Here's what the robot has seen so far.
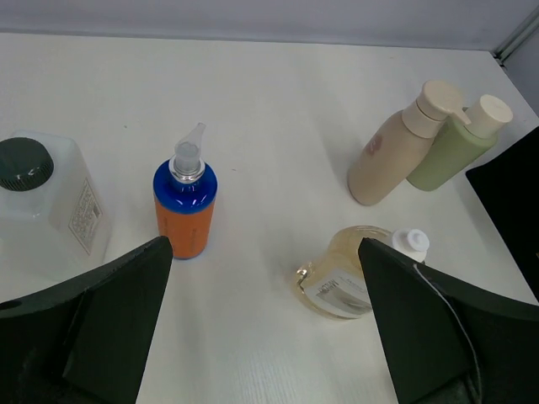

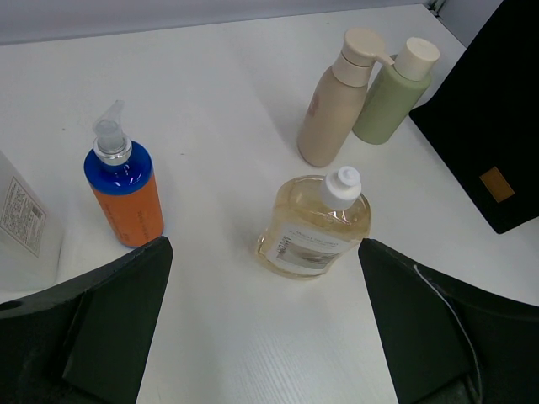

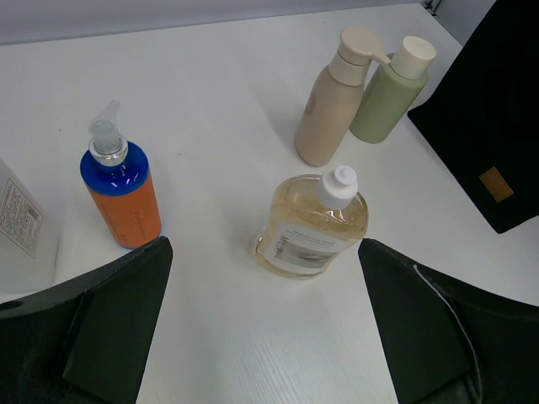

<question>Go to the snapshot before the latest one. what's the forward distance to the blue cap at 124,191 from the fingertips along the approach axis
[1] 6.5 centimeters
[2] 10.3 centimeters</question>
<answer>2</answer>
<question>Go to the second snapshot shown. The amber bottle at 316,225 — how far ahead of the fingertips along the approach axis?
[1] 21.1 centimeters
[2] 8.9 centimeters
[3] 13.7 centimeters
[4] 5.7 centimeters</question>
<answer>2</answer>
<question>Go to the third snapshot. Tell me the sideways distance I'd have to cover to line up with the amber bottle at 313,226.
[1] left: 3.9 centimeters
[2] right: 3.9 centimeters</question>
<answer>2</answer>
